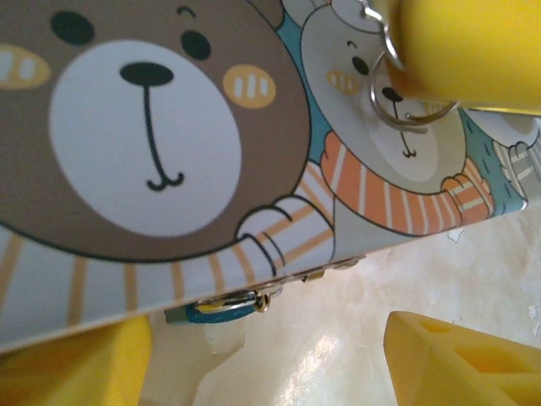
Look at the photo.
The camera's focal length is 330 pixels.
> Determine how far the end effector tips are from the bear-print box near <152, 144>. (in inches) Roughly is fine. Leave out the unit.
3
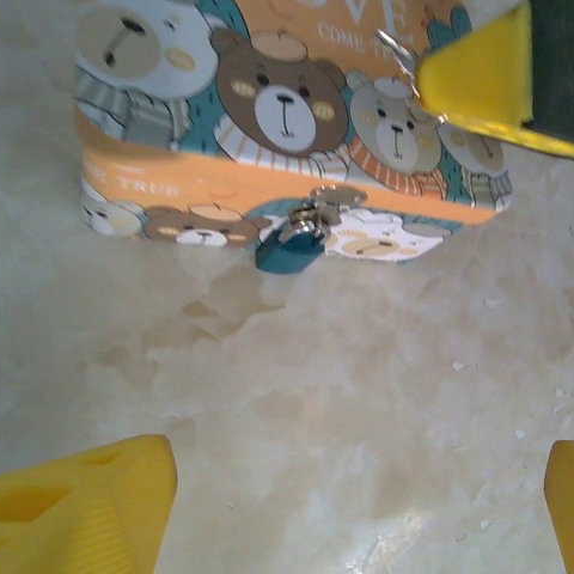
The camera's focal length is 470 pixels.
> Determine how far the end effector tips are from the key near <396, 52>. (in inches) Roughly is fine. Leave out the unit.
7
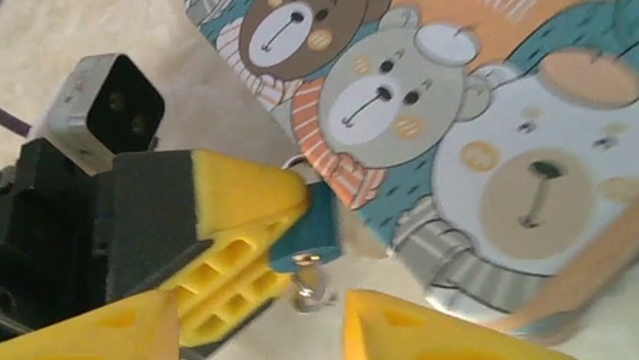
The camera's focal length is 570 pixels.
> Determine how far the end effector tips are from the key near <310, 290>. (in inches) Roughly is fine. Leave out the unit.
6
